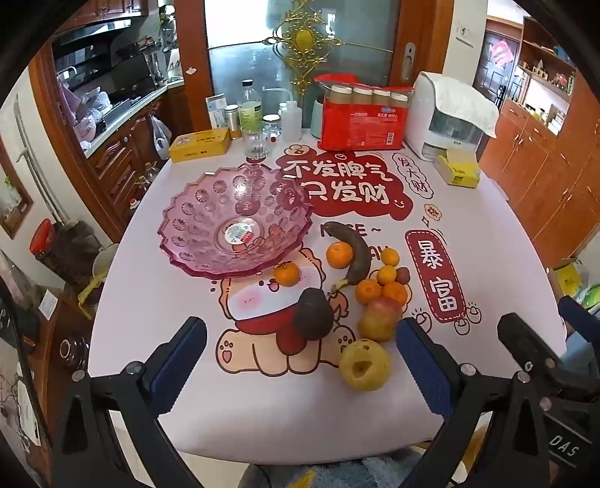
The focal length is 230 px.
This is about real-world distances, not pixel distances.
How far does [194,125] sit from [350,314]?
2.584 feet

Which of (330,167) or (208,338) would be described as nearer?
(208,338)

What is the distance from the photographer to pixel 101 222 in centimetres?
96.2

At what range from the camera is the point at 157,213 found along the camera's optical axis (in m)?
0.474

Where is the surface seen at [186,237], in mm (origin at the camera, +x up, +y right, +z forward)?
(31, -205, 389)

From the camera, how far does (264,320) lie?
13.37 inches

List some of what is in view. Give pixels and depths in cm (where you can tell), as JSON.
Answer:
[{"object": "white appliance", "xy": [446, 116], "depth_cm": 48.5}, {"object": "dark avocado", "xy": [313, 314], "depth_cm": 29.8}, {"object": "red-yellow apple", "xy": [379, 319], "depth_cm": 28.5}, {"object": "yellow box", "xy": [458, 171], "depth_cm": 53.2}, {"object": "empty pink glass bowl", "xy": [234, 222]}, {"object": "yellow pear", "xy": [364, 364], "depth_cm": 25.9}]

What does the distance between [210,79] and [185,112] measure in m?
1.535

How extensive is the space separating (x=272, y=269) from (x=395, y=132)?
22.34 inches

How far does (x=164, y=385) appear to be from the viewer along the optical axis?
64 mm

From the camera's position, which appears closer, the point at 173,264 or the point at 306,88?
the point at 173,264

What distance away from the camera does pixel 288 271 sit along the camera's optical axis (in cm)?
35.5

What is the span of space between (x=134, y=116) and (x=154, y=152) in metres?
0.391

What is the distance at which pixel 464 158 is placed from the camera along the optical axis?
21.09 inches

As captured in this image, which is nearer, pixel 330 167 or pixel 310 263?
pixel 310 263

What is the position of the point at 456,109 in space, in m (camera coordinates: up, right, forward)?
(0.412, 0.447, 0.439)

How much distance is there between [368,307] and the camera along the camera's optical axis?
304 mm

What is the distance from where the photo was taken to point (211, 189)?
0.449 m
